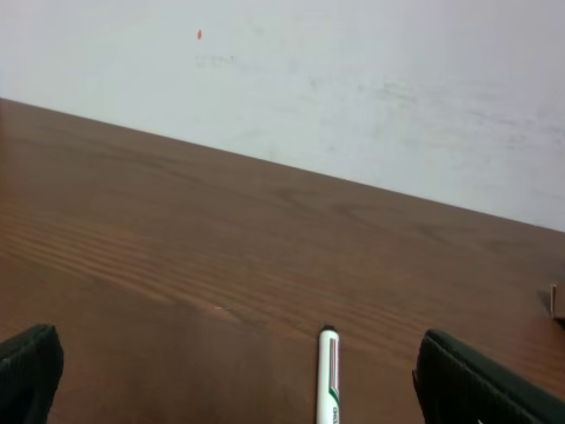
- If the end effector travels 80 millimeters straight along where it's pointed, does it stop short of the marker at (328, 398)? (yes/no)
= yes
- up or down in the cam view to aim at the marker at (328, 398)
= down
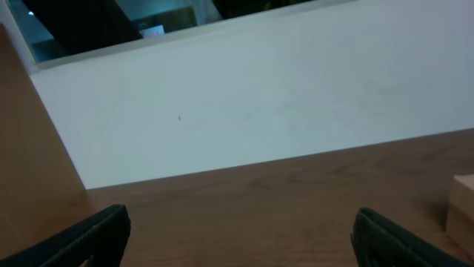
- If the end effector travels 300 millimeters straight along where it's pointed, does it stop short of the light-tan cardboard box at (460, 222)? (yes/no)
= no
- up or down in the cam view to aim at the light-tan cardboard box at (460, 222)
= down
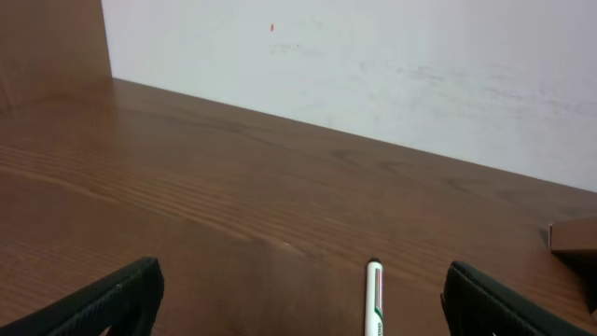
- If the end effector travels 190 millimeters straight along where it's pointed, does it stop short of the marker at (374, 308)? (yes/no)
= no
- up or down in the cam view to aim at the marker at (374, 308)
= down
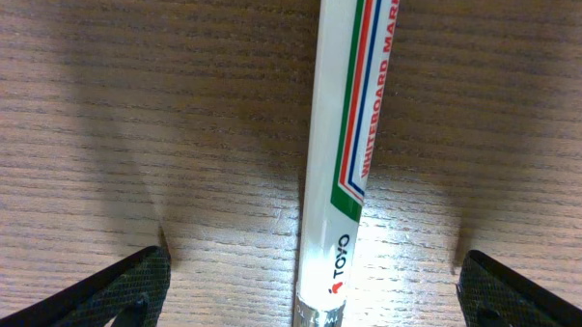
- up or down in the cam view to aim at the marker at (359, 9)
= up
